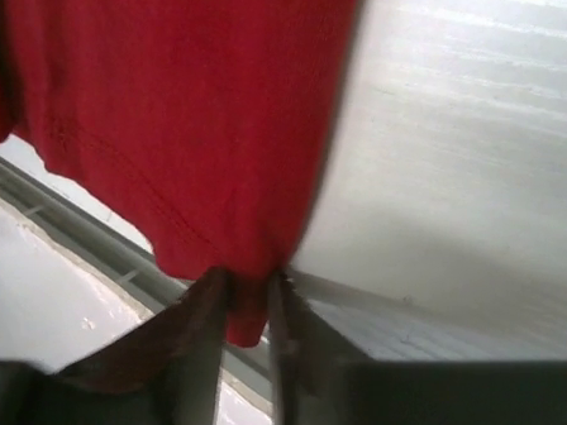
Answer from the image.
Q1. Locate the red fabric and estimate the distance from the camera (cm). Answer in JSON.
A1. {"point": [166, 67], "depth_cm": 13.6}

